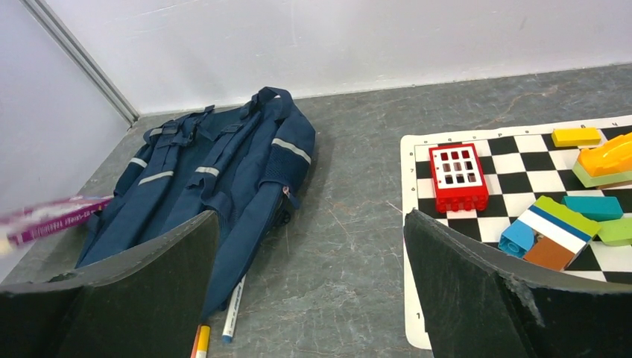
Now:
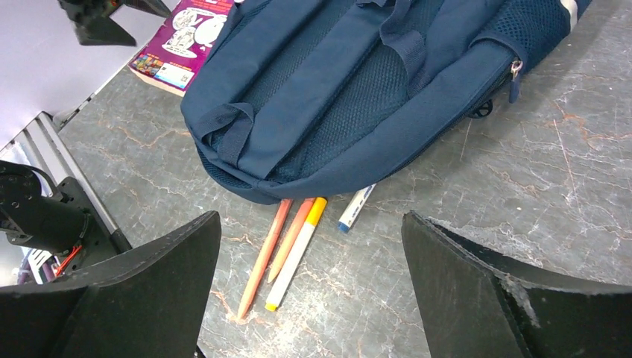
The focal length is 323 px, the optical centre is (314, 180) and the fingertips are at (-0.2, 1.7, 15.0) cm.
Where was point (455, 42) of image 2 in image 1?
[249, 189]
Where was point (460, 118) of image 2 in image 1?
[267, 229]
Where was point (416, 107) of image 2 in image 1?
[237, 232]
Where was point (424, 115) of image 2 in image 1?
[243, 235]
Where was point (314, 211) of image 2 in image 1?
[202, 339]
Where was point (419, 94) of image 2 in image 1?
[236, 224]
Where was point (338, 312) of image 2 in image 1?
out of view
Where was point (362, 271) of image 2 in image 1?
out of view
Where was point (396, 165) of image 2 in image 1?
[239, 272]
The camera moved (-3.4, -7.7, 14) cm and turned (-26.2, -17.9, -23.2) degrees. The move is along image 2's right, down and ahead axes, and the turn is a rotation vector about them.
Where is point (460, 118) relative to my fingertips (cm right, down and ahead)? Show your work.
Match in image 1: (267, 229)
Lens distortion: small
With the camera's turn undone = (267, 229) rotated by (26.2, 17.9, 23.2) degrees = (383, 78)
Shift in x = 383 - 460 = -77 px
Pixels from centre = 383 - 314 = 69 px
Depth = (focal length * move right - pixels from centre * move ahead) / shift = (323 * (-3.4) - 69 * 14) / (-77) = (-1098.2 - 966) / (-77) = -2064.2 / (-77) = 26.8 cm
Right of the camera = (x - centre x) * depth / focal length = (460 - 314) * 26.8 / 323 = 12.1 cm
Down from the camera = (y - centre y) * depth / focal length = (118 - 180) * 26.8 / 323 = -5.1 cm
From the fingertips = (right, down, depth) - fingertips = (12.1, -5.1, 26.8) - (-0.2, 1.7, 15.0) = (12.3, -6.8, 11.8) cm
If I closed now, would that point be between the fingertips? no
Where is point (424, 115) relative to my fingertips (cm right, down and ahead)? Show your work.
Match in image 1: (243, 235)
Lens distortion: small
With the camera's turn undone = (243, 235) rotated by (26.2, 17.9, 23.2) degrees = (358, 75)
Shift in x = 358 - 424 = -66 px
Pixels from centre = 358 - 314 = 44 px
Depth = (focal length * move right - pixels from centre * move ahead) / shift = (323 * (-3.4) - 44 * 14) / (-66) = (-1098.2 - 616) / (-66) = -1714.2 / (-66) = 26.0 cm
Right of the camera = (x - centre x) * depth / focal length = (424 - 314) * 26.0 / 323 = 8.9 cm
Down from the camera = (y - centre y) * depth / focal length = (115 - 180) * 26.0 / 323 = -5.2 cm
From the fingertips = (right, down, depth) - fingertips = (8.9, -5.2, 26.0) - (-0.2, 1.7, 15.0) = (9.1, -6.9, 11.0) cm
If I closed now, would that point be between the fingertips? no
